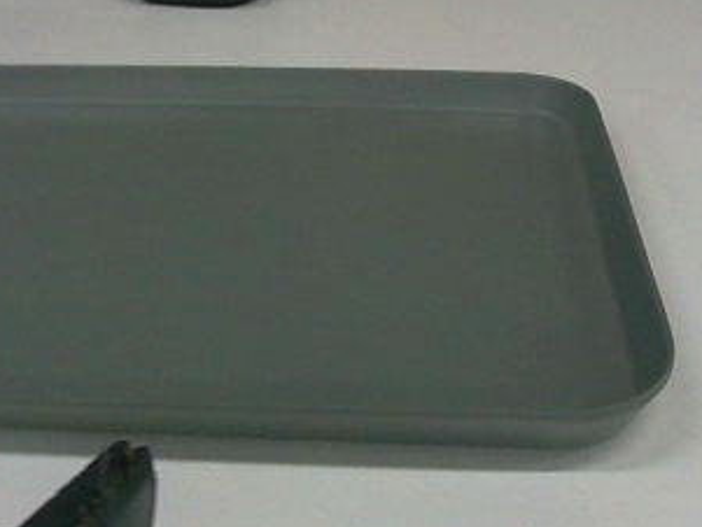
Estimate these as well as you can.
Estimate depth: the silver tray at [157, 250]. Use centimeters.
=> Approx. 35.3 cm.
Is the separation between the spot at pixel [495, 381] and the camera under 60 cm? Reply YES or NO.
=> YES.
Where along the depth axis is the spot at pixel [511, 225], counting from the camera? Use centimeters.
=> Approx. 35.8 cm.
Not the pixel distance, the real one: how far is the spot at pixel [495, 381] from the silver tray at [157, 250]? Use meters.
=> Approx. 0.143 m.
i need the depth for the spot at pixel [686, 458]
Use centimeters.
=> Approx. 24.6 cm.
